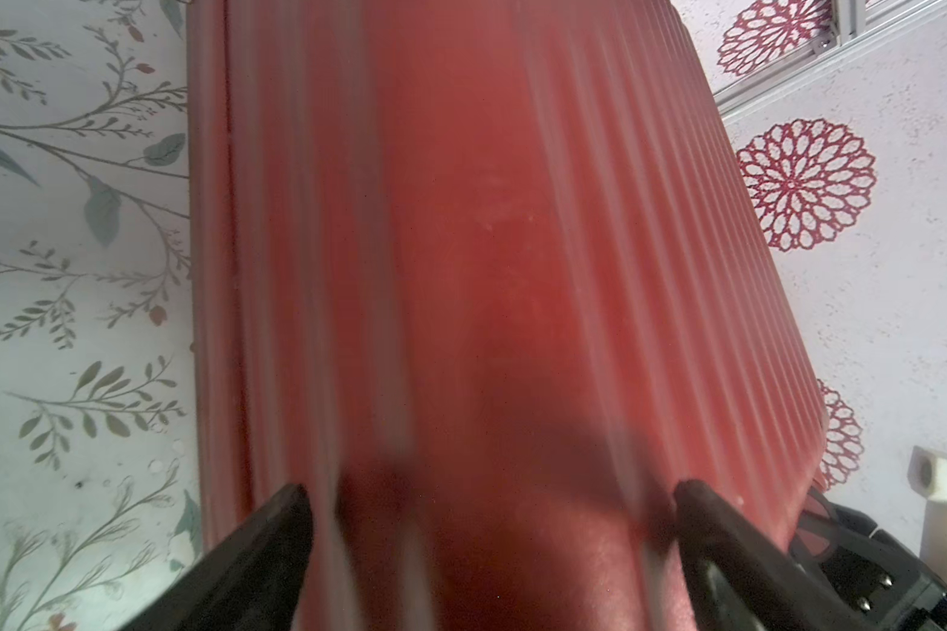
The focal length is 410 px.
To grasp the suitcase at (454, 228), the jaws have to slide left.
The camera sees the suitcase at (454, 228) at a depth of 8.8 centimetres.
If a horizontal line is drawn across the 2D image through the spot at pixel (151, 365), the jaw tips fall below it.
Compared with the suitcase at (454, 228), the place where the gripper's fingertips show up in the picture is lower.
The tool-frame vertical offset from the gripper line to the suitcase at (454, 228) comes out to 5.6 centimetres up.
